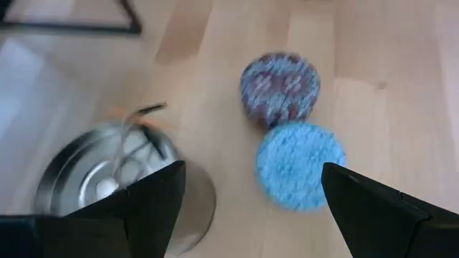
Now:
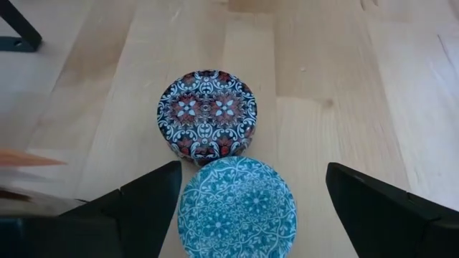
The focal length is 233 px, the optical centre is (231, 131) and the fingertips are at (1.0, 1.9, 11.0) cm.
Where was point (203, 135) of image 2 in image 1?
[277, 101]
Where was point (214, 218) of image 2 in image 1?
[283, 164]
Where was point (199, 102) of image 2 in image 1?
[274, 77]
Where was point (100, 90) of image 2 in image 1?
[188, 67]
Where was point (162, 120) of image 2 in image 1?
[245, 89]
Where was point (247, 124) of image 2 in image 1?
[312, 95]
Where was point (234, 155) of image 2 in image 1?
[300, 119]
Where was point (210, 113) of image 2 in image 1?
[283, 86]
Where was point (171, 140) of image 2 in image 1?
[251, 105]
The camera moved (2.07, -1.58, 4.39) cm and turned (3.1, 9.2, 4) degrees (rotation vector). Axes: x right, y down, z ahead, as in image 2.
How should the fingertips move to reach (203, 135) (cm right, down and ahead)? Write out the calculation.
In image 1: (277, 101)
Lens distortion: small
With the camera's turn undone = (277, 101) rotated by (-3.1, -9.2, -4) degrees = (237, 112)
Disparity in x = 237 - 203 = 34 px
Pixels from centre = 237 - 231 = 6 px
Depth = (focal length * move right - pixels from centre * move ahead) / disparity = (233 * 2.07 - 6 * 4.39) / 34 = (482.31 - 26.34) / 34 = 455.97 / 34 = 13.4 cm
Right of the camera = (x - centre x) * depth / focal length = (203 - 231) * 13.4 / 233 = -1.6 cm
Down from the camera = (y - centre y) * depth / focal length = (135 - 131) * 13.4 / 233 = 0.2 cm
Offset = (right, down, depth) - fingertips = (-1.6, 0.2, 13.4) - (1.0, 1.9, 11.0) = (-2.6, -1.7, 2.4) cm
Between the fingers? no
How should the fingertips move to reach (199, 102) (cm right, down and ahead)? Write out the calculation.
In image 1: (274, 77)
Lens distortion: small
With the camera's turn undone = (274, 77) rotated by (-3.1, -9.2, -4) degrees = (233, 89)
Disparity in x = 233 - 199 = 34 px
Pixels from centre = 233 - 231 = 2 px
Depth = (focal length * move right - pixels from centre * move ahead) / disparity = (233 * 2.07 - 2 * 4.39) / 34 = (482.31 - 8.78) / 34 = 473.53 / 34 = 13.9 cm
Right of the camera = (x - centre x) * depth / focal length = (199 - 231) * 13.9 / 233 = -1.9 cm
Down from the camera = (y - centre y) * depth / focal length = (102 - 131) * 13.9 / 233 = -1.7 cm
Offset = (right, down, depth) - fingertips = (-1.9, -1.7, 13.9) - (1.0, 1.9, 11.0) = (-2.9, -3.6, 2.9) cm
Between the fingers? no
